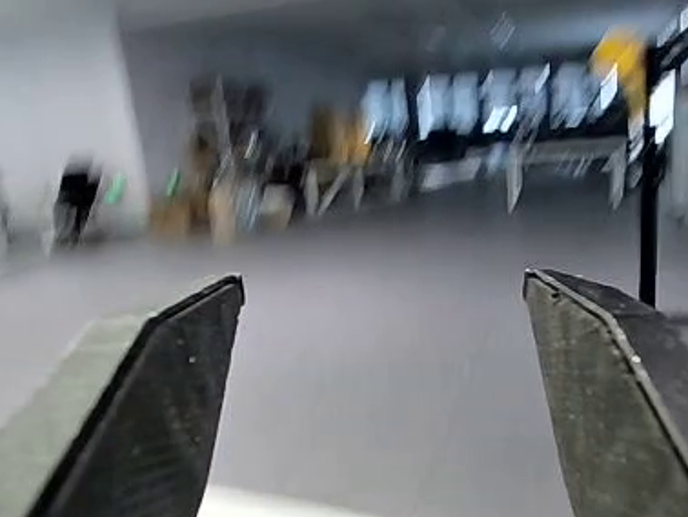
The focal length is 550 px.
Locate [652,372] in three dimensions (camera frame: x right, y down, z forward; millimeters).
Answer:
(36, 13, 63)

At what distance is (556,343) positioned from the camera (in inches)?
3.40

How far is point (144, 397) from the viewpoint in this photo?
6.8 cm

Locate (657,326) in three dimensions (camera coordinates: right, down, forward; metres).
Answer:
(0.040, 0.009, 0.070)

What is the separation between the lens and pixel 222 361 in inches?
3.72

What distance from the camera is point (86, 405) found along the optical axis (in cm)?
6.3

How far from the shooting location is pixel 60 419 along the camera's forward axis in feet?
0.203

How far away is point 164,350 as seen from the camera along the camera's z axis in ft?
0.242

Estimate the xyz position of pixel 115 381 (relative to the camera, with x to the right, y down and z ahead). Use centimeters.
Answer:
(-2.7, 1.4, 6.6)

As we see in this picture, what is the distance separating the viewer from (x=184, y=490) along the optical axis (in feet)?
0.254

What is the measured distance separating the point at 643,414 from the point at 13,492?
0.217ft

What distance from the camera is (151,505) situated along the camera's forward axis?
70 mm

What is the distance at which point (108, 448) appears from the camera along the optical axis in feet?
0.203
